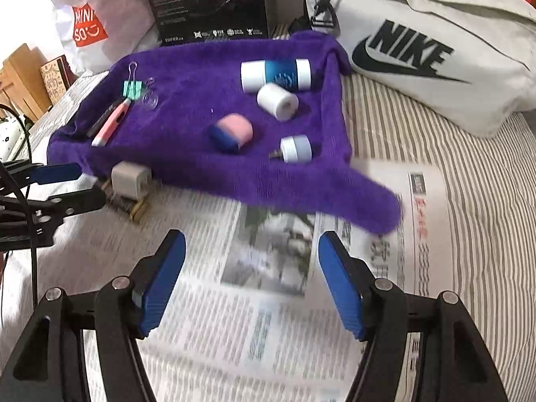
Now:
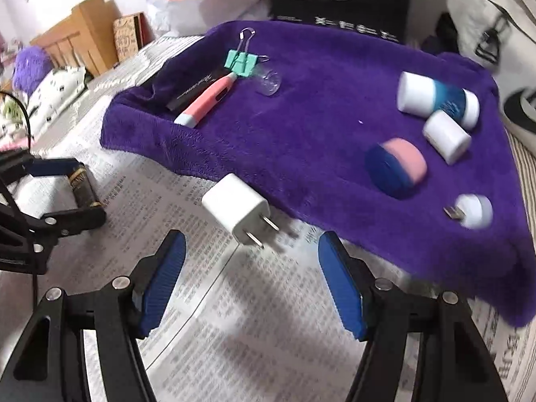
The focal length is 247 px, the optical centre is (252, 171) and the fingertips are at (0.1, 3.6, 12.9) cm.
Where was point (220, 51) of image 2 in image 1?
[118, 83]
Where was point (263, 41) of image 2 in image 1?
[149, 67]
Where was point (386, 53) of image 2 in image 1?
[242, 50]
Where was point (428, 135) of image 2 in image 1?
[260, 104]
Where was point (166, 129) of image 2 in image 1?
[86, 150]
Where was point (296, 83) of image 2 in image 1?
[171, 94]
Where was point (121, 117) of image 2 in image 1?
[57, 150]
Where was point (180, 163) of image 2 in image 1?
[97, 170]
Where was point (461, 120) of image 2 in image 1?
[297, 84]
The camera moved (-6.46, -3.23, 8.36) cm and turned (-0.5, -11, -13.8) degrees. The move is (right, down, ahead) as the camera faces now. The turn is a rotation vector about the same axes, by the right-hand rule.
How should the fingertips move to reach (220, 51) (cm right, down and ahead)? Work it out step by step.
Match in image 1: (118, 83)
Lens distortion: too large to triangulate
Depth: about 27.8 cm
Right of the camera: about -4.0 cm
Down from the camera: about -14.9 cm
Offset = (right, down, depth) - fingertips = (-4.0, -14.9, 27.8) - (0.1, 3.6, 12.9) = (-4.1, -18.5, 14.9) cm
Between the fingers? no
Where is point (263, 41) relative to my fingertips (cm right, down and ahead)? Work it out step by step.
Match in image 1: (149, 67)
Lens distortion: too large to triangulate
Depth: about 27.9 cm
Right of the camera: about 1.4 cm
Down from the camera: about -16.3 cm
Offset = (right, down, depth) - fingertips = (1.4, -16.3, 27.9) - (0.1, 3.6, 12.9) = (1.3, -19.9, 15.0) cm
Between the fingers? no
